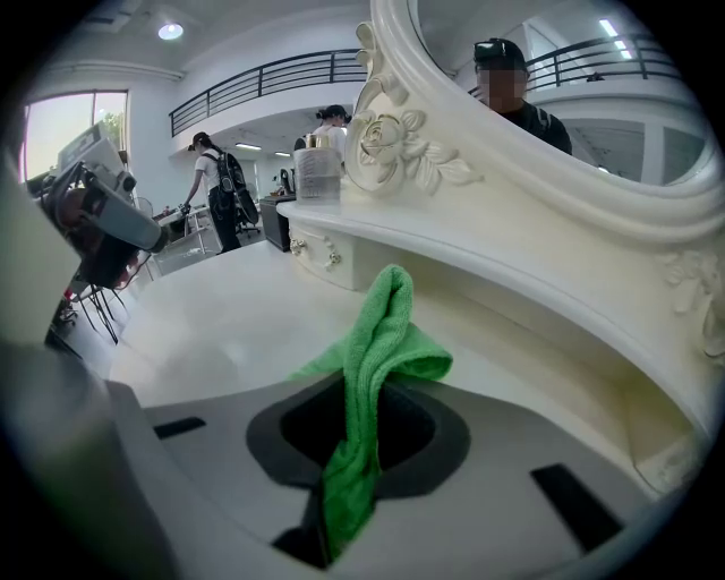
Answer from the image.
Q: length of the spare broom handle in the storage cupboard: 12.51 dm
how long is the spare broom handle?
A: 12.51 dm
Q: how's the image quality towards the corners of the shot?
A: the corners are dark and blurry, with a round fisheye-style vignette.
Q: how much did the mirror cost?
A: can't tell that from a photo
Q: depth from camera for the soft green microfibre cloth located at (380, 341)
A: Approximately 9.3 cm.
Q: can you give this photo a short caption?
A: a gripper holds a green cloth over a white dressing table with an ornate mirror.
